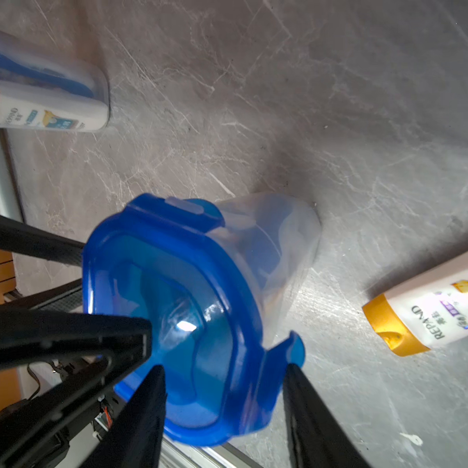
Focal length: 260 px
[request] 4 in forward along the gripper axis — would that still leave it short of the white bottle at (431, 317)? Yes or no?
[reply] No
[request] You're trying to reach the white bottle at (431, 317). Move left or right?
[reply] Right
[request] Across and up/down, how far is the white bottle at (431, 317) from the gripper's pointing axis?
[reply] Right 4.9 in and down 1.1 in
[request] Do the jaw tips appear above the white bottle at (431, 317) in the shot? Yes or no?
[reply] No
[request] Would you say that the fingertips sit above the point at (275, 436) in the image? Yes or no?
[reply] Yes
